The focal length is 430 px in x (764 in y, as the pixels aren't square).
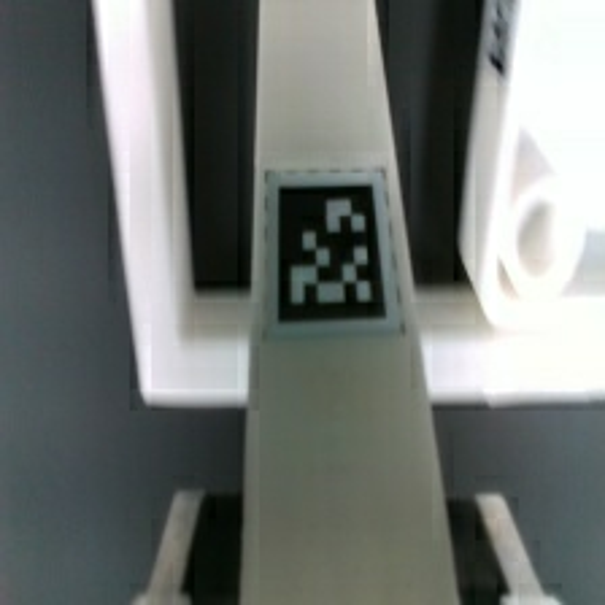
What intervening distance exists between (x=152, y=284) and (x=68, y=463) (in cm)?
12.0

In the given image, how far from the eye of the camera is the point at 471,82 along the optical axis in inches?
7.88

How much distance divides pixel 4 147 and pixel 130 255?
3.14 inches

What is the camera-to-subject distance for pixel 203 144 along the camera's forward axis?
20.9 centimetres

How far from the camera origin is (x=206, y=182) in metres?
0.215

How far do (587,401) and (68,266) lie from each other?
0.970ft

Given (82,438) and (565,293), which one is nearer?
(565,293)

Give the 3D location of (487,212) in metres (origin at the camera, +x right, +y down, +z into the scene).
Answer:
(0.081, -0.022, 0.191)

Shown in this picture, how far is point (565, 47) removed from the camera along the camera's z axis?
19.7cm

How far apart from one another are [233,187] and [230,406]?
0.254ft

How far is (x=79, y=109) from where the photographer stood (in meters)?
0.205

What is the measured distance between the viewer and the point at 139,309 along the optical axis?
19.7cm

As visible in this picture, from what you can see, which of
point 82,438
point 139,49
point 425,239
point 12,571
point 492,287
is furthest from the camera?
point 12,571

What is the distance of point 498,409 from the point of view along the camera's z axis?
0.832 feet

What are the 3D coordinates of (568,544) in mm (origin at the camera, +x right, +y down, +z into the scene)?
(173, 92, 283)

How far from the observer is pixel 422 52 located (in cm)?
19.7

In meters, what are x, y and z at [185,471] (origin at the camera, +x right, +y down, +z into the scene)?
(-0.076, 0.061, 0.266)

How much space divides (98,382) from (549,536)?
288mm

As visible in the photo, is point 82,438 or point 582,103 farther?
point 82,438

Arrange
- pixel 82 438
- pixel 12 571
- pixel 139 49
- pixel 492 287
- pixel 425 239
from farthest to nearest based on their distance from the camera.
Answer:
pixel 12 571 → pixel 82 438 → pixel 425 239 → pixel 492 287 → pixel 139 49

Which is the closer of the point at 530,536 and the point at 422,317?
the point at 422,317

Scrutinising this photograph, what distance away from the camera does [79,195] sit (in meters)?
0.217

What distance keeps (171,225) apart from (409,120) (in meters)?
0.116
